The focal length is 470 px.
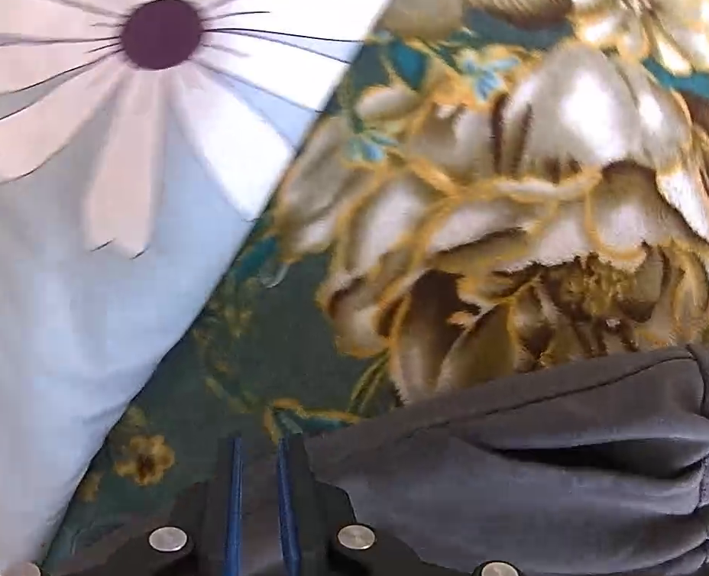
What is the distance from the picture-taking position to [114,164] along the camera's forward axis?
16.0 cm

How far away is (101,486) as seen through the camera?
22.3 cm

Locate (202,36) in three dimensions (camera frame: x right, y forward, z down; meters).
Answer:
(-0.051, 0.148, -0.094)

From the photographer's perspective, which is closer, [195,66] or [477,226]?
[195,66]

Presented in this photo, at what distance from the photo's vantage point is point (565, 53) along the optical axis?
169 mm

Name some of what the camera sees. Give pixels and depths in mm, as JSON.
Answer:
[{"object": "teal floral blanket", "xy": [560, 147], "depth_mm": 171}, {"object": "light-blue daisy-print pillow", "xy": [71, 108], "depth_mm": 161}]

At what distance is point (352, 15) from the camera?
16.1 cm

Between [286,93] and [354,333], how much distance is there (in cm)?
9.8

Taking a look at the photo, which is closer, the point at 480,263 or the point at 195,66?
the point at 195,66

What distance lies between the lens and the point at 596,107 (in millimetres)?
167

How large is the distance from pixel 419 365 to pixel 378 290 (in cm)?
3.4

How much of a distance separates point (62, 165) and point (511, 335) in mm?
195

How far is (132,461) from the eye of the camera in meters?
0.217

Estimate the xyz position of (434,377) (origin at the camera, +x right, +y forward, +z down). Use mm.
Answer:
(33, 184, 35)

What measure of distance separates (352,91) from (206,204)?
78 millimetres

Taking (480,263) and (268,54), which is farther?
(480,263)

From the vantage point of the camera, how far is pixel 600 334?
16.9 cm

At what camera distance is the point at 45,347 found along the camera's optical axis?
172 millimetres
